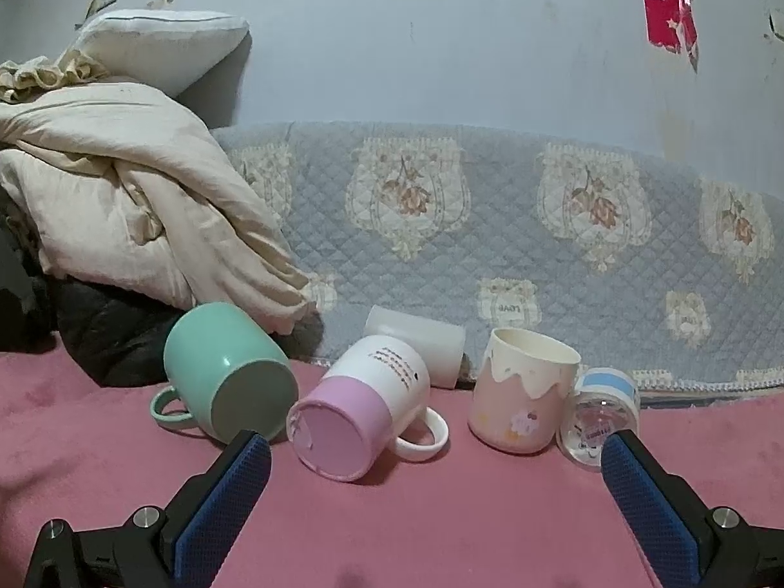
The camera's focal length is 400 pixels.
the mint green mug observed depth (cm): 22.6
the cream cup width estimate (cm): 7.7
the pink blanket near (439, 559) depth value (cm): 19.3
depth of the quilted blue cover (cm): 56.1
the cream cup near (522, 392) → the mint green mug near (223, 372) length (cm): 22.1
